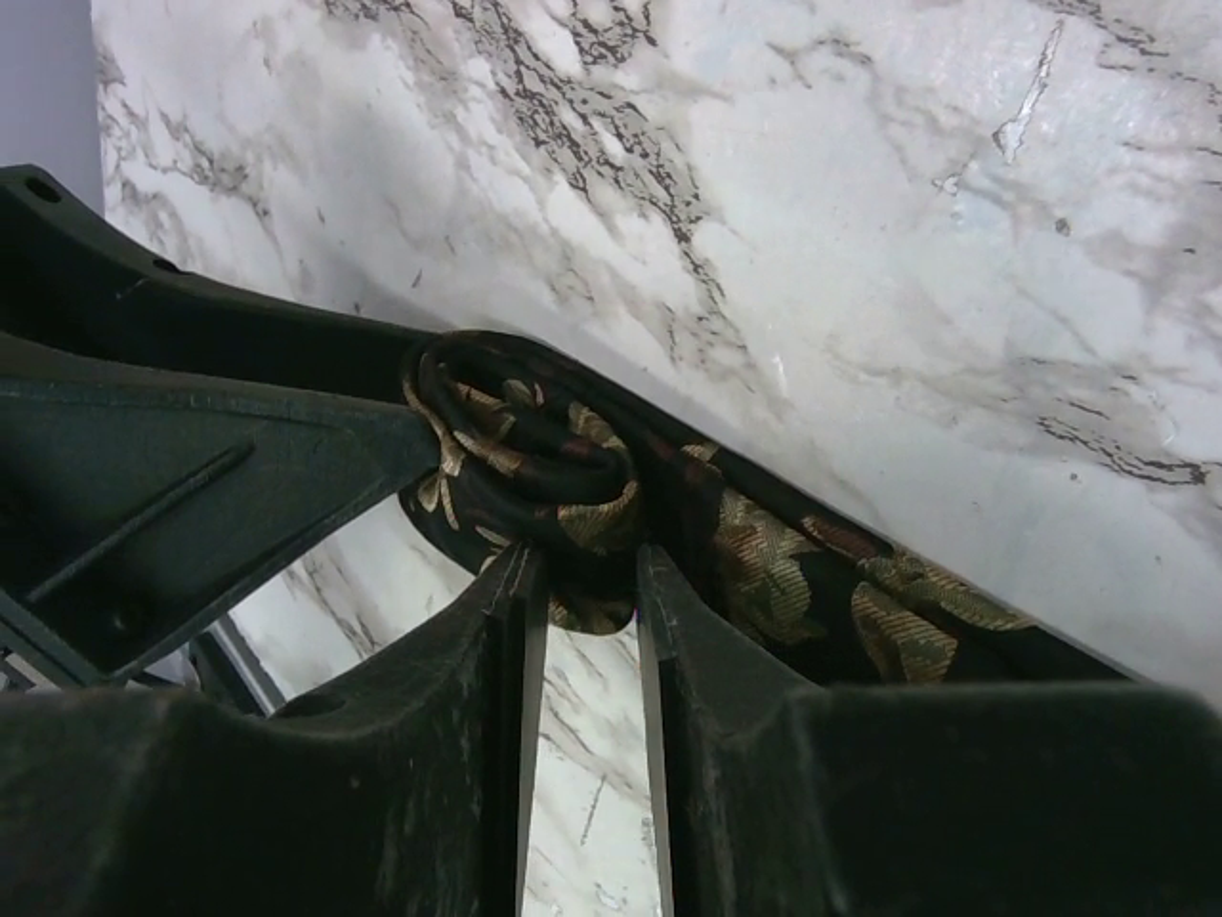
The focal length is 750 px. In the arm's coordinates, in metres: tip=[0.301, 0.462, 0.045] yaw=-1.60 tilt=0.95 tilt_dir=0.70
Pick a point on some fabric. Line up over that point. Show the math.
Fabric: pixel (562, 463)
Where the gripper would land: (587, 562)
Gap right in the image ≈ -0.007 m
Gap up in the image ≈ 0.019 m
Image right, in the arm's axes = (cos(yaw), sin(yaw)) = (cos(-1.60), sin(-1.60)) = (-0.029, -1.000)
Image up, in the arm's axes = (-sin(yaw), cos(yaw)) = (1.000, -0.029)
Move = gap right × image right + gap up × image up = -0.007 × (-0.029, -1.000) + 0.019 × (1.000, -0.029) = (0.019, 0.006) m
Target = tip + move = (0.301, 0.462) + (0.019, 0.006) = (0.320, 0.468) m
Length of the move = √(0.019² + 0.006²) = 0.01992 m
Lined up to begin with (within 0.02 m)? 0.01992 < 0.02, so yes
